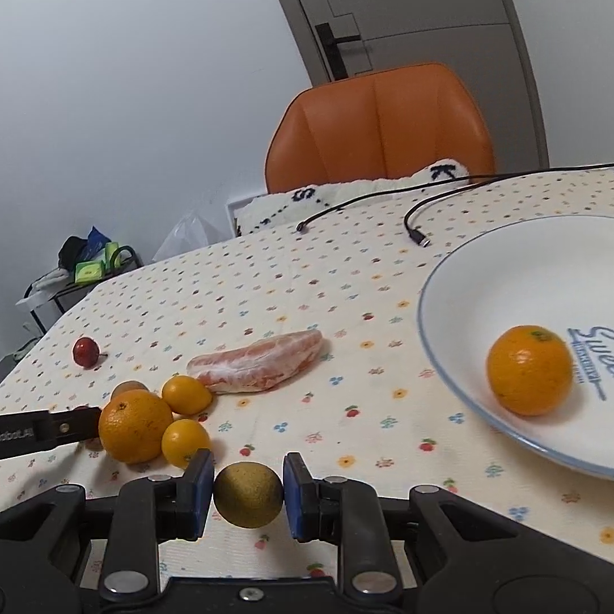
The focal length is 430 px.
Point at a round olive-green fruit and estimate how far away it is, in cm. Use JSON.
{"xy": [246, 490], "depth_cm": 12.1}
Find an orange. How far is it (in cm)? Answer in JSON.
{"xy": [530, 364], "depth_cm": 13.8}
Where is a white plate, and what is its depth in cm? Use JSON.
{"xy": [606, 282], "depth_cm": 18.5}
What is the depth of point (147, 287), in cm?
47.8
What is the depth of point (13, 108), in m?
1.516
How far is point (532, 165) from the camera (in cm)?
129.5
